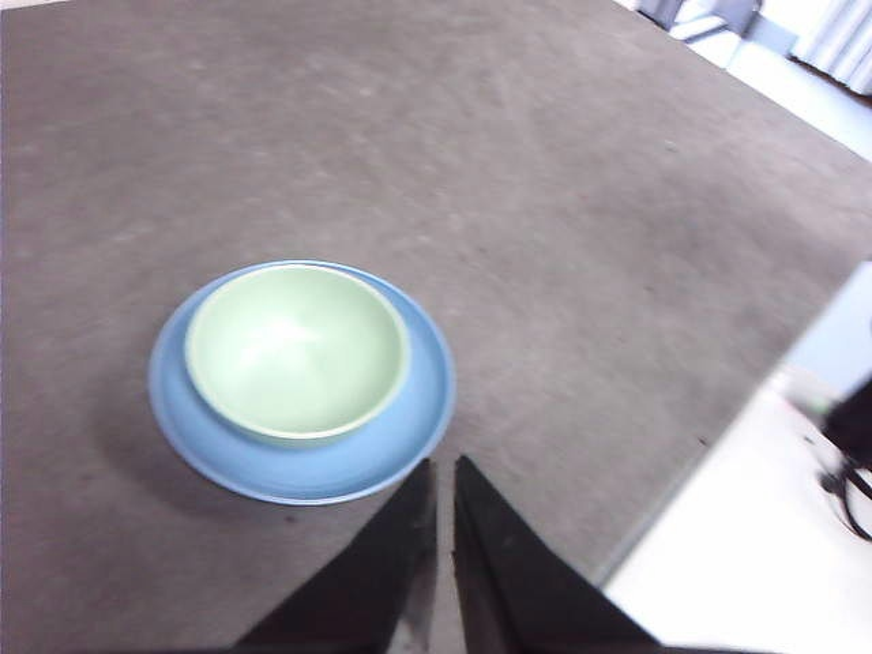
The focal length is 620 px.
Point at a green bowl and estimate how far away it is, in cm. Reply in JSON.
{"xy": [297, 348], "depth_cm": 45.6}
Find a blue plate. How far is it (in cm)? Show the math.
Location: (361, 462)
Edges: (149, 382), (454, 382)
Apparent size = 454 − 149 = 305 px
True size ≈ 20.5 cm
Distance = focal length × true size ÷ apparent size = 620 × 20.5 ÷ 305 = 41.7 cm
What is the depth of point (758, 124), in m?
0.85
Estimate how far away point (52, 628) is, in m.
0.32
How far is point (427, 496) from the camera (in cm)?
10.4
